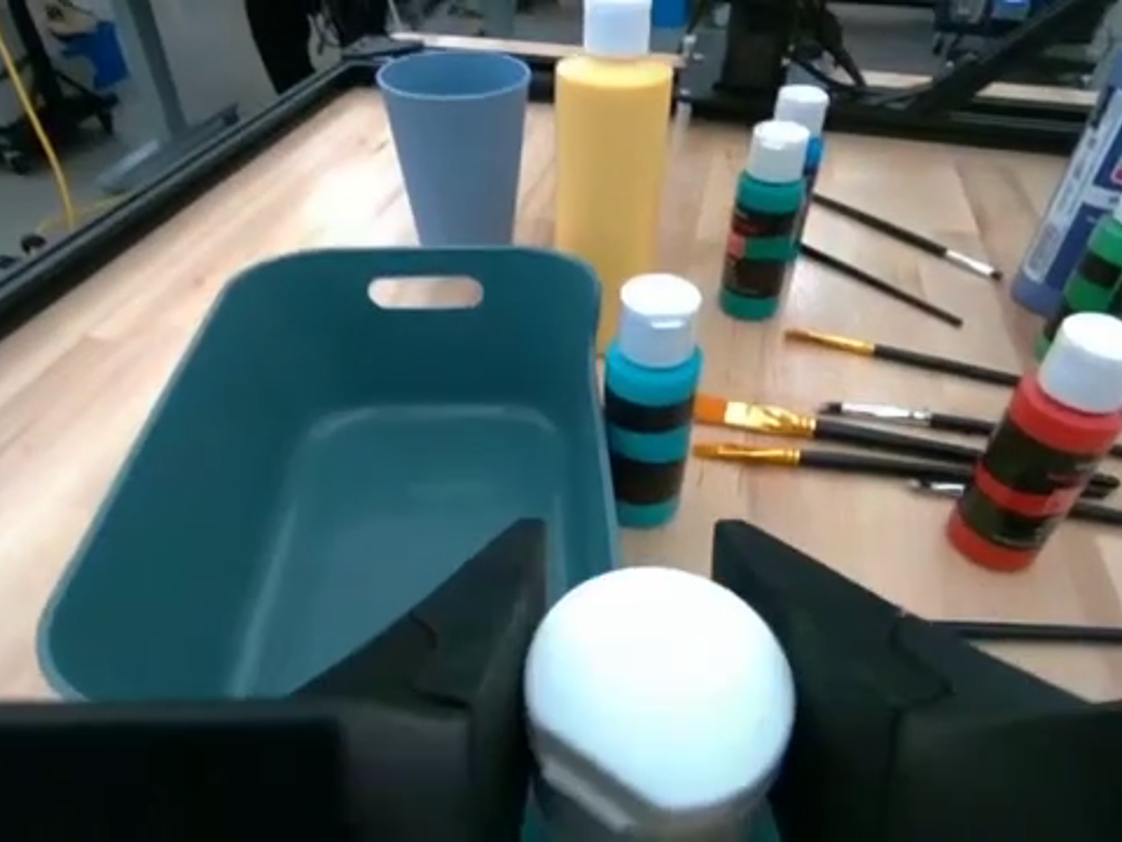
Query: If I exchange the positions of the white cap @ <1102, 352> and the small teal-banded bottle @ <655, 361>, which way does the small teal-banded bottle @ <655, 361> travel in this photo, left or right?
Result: right
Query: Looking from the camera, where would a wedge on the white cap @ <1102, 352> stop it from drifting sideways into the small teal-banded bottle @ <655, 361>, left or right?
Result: left
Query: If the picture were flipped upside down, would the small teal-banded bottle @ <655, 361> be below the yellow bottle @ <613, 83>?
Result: no
